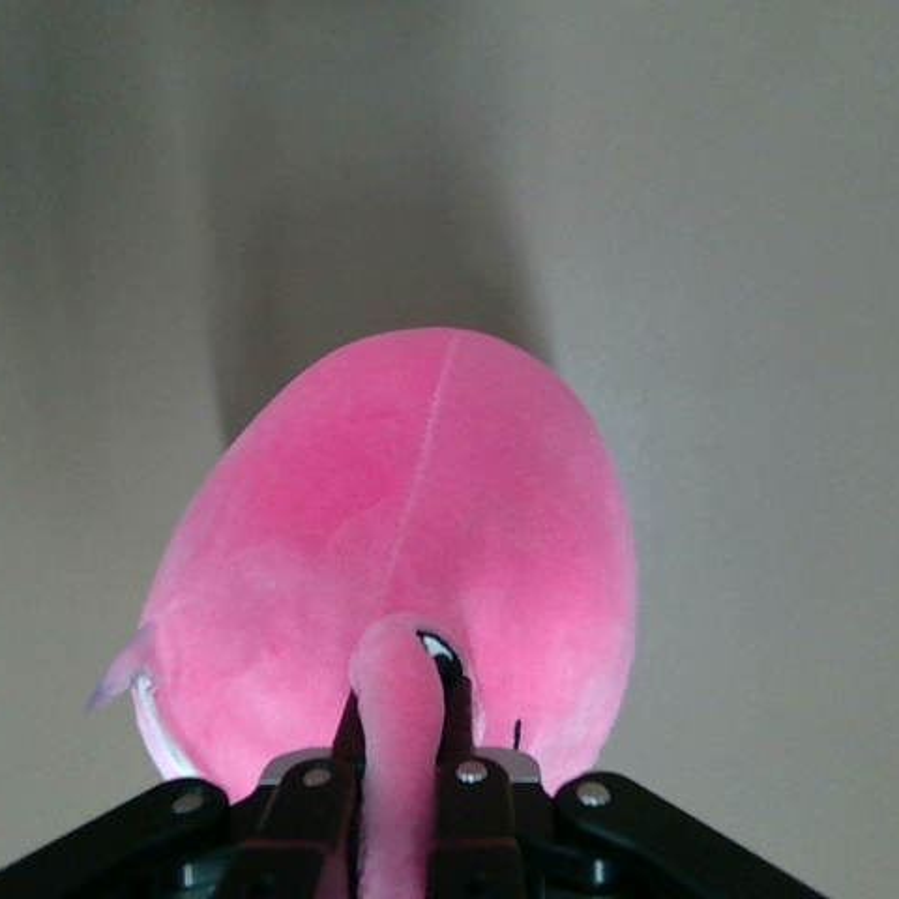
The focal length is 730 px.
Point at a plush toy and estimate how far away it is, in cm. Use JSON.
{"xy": [424, 487], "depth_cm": 19.2}
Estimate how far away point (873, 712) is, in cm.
38.9
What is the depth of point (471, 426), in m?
0.207
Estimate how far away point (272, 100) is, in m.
0.335
